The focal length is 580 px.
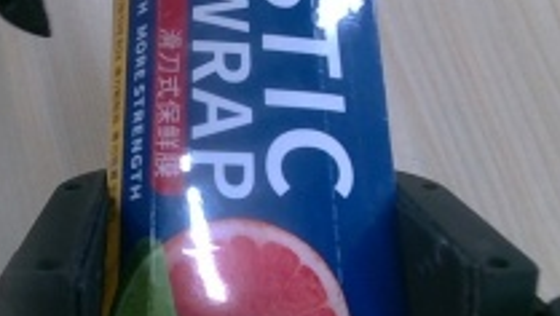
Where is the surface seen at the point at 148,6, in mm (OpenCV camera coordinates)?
(-20, -23, 88)

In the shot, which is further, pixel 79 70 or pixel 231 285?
pixel 79 70

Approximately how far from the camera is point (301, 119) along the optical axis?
0.087m

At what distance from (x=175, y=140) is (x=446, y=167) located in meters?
0.185

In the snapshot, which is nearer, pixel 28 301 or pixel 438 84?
pixel 28 301

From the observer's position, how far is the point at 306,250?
0.265 ft

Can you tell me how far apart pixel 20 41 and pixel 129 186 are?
183 mm

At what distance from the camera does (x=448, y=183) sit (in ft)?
0.804

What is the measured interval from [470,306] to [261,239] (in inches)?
1.05

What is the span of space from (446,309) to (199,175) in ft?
0.118

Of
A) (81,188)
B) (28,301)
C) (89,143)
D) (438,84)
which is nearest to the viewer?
(28,301)

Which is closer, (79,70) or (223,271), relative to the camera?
(223,271)

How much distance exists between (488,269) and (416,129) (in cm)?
18.2

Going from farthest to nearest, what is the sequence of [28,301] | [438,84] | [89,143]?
[438,84] → [89,143] → [28,301]

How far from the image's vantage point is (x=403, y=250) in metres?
0.087

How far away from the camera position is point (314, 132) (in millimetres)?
87

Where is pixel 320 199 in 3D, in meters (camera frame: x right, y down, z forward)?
(0.005, 0.006, 0.084)

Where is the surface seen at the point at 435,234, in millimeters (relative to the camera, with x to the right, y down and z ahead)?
(20, 10, 80)

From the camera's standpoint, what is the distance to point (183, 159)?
80mm

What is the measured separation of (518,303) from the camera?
0.238 ft

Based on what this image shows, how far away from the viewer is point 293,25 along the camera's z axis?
9.3cm

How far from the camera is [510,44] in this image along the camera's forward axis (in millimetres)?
267
